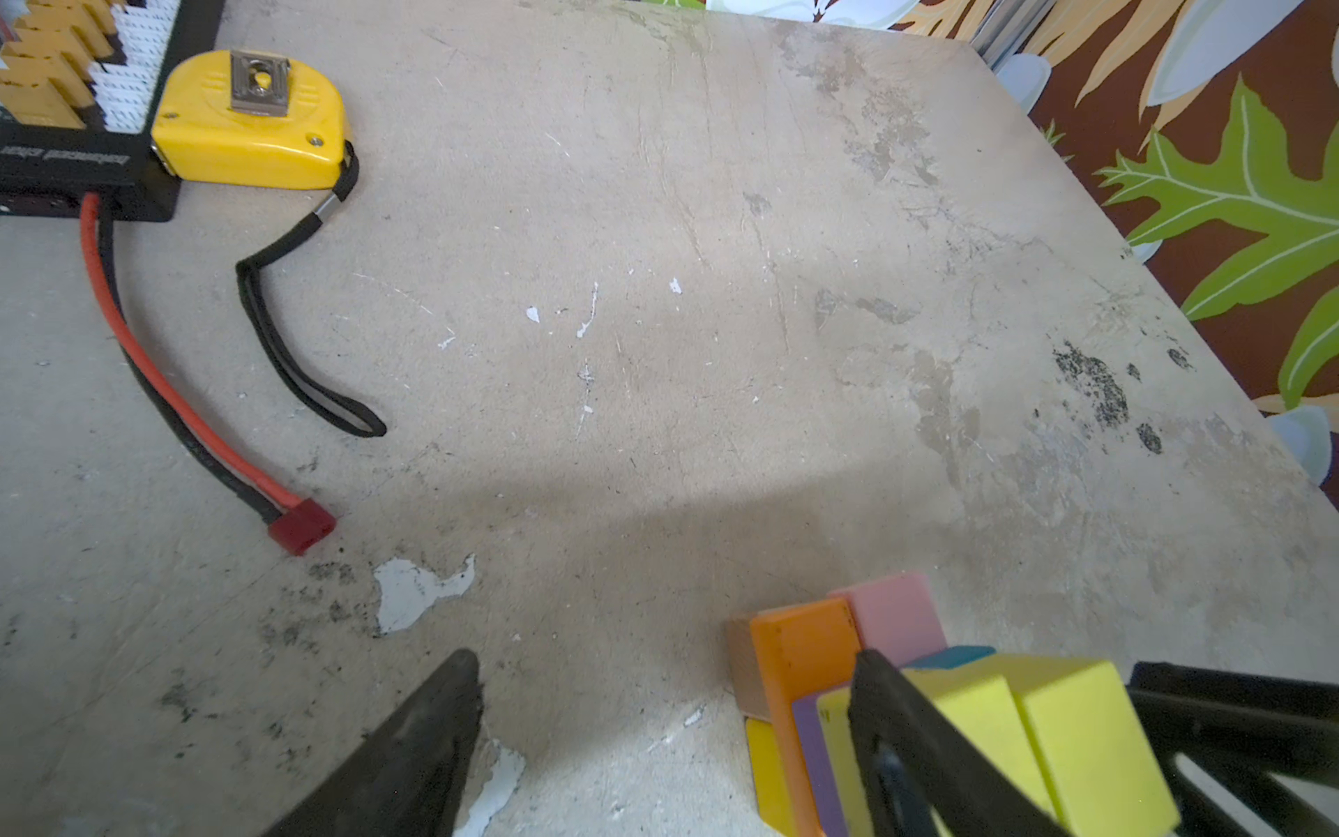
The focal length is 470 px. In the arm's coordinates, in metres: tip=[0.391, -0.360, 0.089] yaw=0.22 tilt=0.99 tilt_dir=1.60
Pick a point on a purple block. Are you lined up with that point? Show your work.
Purple block: pixel (806, 707)
Where the gripper would land if lowered straight down: (601, 685)
Offset right in the image: about 0.045 m
Offset up in the image: about -0.006 m
Image right, in the arm's axes = (cos(yaw), sin(yaw)) = (cos(0.22), sin(0.22)) = (0.976, 0.218)
Image up, in the arm's axes = (-sin(yaw), cos(yaw)) = (-0.218, 0.976)
Move = offset right * image right + offset up * image up = 0.045 * (0.976, 0.218) + (-0.006) * (-0.218, 0.976) = (0.045, 0.004) m
Target = tip + move = (0.391, -0.360) + (0.045, 0.004) = (0.436, -0.356) m
Distance to move = sqrt(0.045^2 + 0.004^2) = 0.045 m
Lined up (within 0.02 m)? 0.045 >= 0.02, so no
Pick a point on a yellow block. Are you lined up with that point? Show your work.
Yellow block: pixel (1085, 734)
Where the gripper would land if lowered straight down: (601, 685)
Offset right in the image: about 0.086 m
Offset up in the image: about -0.010 m
Image right, in the arm's axes = (cos(yaw), sin(yaw)) = (cos(0.22), sin(0.22)) = (0.976, 0.218)
Image up, in the arm's axes = (-sin(yaw), cos(yaw)) = (-0.218, 0.976)
Move = offset right * image right + offset up * image up = 0.086 * (0.976, 0.218) + (-0.010) * (-0.218, 0.976) = (0.086, 0.009) m
Target = tip + move = (0.391, -0.360) + (0.086, 0.009) = (0.477, -0.351) m
Distance to move = sqrt(0.086^2 + 0.009^2) = 0.086 m
Lined up (within 0.02 m)? 0.086 >= 0.02, so no
